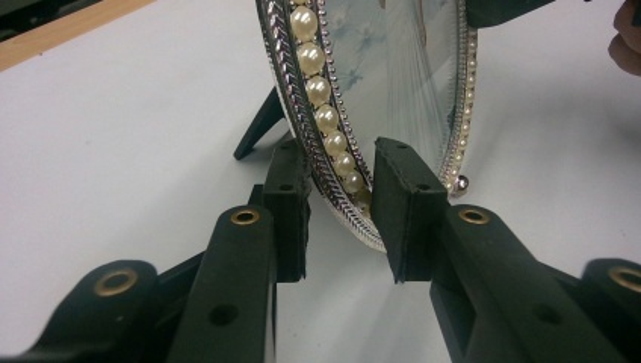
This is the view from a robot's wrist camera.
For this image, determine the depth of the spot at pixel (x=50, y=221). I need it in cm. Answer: About 17.5 centimeters
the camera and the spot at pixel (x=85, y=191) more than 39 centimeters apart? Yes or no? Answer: No
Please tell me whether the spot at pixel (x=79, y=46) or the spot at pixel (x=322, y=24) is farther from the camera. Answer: The spot at pixel (x=79, y=46)
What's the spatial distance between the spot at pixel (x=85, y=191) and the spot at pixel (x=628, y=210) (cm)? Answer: About 30.7 centimeters
